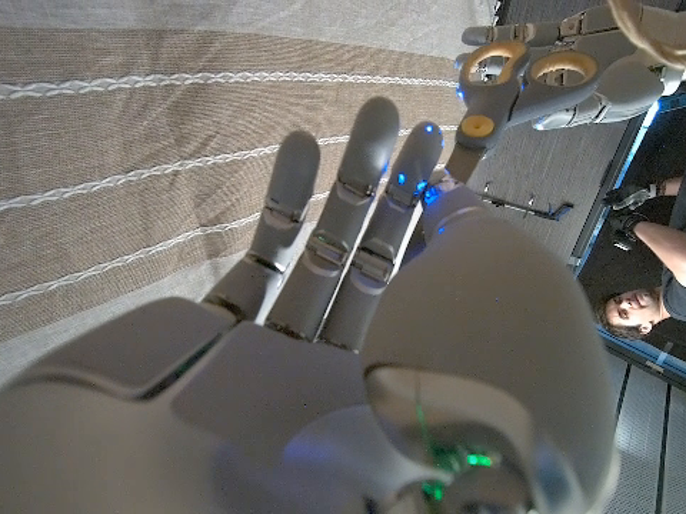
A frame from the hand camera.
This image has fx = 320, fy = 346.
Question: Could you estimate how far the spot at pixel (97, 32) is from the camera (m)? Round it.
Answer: 0.43m

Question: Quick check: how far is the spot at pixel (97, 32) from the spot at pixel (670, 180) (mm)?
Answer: 2022mm

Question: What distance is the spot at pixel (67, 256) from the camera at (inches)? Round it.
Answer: 19in

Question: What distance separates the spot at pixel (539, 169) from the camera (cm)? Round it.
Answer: 177cm

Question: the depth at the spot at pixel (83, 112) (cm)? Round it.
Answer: 44cm

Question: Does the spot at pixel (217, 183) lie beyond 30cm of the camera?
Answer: yes

